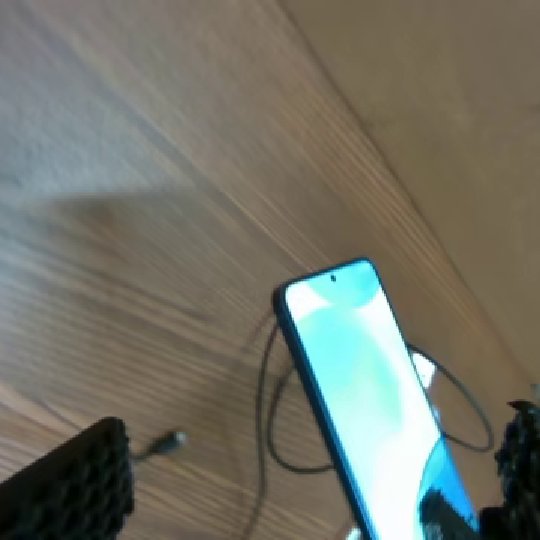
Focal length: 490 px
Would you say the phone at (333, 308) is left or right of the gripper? Right, no doubt.
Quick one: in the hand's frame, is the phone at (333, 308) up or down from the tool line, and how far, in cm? It's 4.6 centimetres down.
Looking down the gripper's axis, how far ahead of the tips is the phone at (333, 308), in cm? 13.0 centimetres more.
